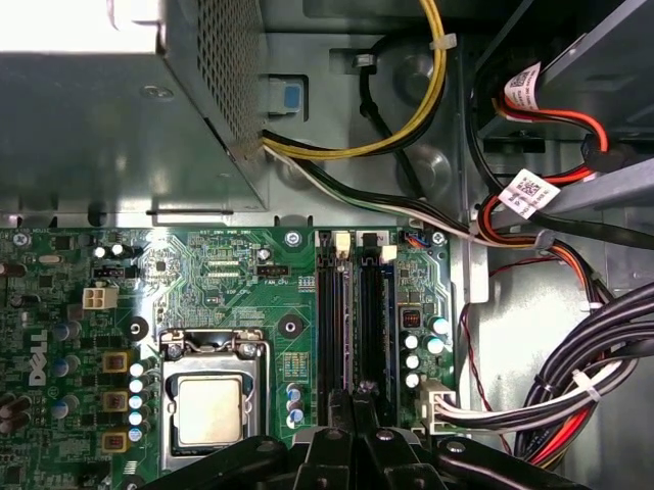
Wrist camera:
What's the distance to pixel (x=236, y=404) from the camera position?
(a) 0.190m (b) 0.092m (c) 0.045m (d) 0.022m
(a) 0.190m
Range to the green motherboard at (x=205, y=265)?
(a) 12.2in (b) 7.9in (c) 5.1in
(b) 7.9in
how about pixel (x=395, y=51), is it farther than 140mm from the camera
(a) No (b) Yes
(b) Yes
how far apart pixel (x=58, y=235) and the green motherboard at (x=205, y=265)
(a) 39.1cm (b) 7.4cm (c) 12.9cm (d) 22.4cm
(b) 7.4cm
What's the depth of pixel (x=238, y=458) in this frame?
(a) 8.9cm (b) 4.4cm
(a) 8.9cm
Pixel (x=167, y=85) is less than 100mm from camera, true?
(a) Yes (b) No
(a) Yes
